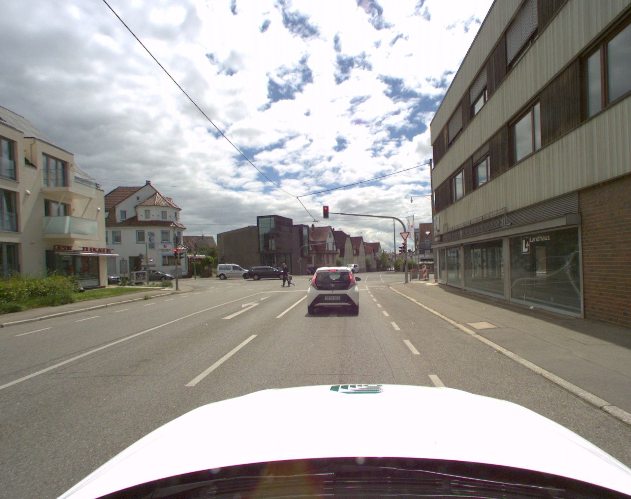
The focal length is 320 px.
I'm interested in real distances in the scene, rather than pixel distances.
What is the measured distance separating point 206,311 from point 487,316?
30.1 ft

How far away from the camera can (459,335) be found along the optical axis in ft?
21.3

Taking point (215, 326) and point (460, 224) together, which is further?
point (460, 224)

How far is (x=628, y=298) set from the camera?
5.56 m

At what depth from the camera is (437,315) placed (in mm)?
9129

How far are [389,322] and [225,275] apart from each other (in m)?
33.4

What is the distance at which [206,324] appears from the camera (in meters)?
8.96

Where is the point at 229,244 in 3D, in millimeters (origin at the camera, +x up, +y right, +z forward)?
(842, -15212, 60720)

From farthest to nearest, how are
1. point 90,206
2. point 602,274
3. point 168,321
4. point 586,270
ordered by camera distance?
point 90,206
point 168,321
point 586,270
point 602,274

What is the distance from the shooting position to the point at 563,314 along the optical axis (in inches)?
291

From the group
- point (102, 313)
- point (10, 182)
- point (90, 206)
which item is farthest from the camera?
point (90, 206)

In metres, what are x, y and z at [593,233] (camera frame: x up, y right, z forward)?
(0.36, 6.19, 6.45)

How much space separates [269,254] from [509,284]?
46072 millimetres

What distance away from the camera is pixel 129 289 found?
77.8ft

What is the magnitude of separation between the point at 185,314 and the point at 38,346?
423 centimetres

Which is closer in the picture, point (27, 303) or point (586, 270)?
point (586, 270)

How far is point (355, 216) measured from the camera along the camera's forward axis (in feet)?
83.9

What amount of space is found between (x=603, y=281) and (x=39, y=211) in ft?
88.4

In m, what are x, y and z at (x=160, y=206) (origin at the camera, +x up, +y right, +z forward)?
(5.76, -21.19, 47.72)

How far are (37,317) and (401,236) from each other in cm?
2111

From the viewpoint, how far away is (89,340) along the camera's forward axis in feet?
25.1

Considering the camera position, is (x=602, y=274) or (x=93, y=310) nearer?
(x=602, y=274)

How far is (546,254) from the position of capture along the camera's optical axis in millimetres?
15766
